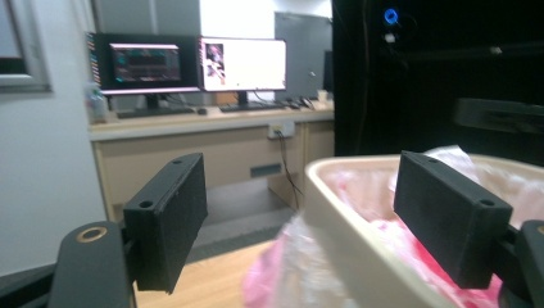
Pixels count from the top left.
Query: Camera-to-point 139,163 range (m)? No need to be exact.
Result: ~1.4 m
Query: Distance of point 277,172 from the lens (m)? No need to be exact.
Result: ~1.7 m
Query: Give me the range from the camera to point 199,67. (in m) No need to be exact.
Result: ~1.7 m
Query: Is point 436,221 at a shallower depth than point 421,23? Return a boolean.
Result: true
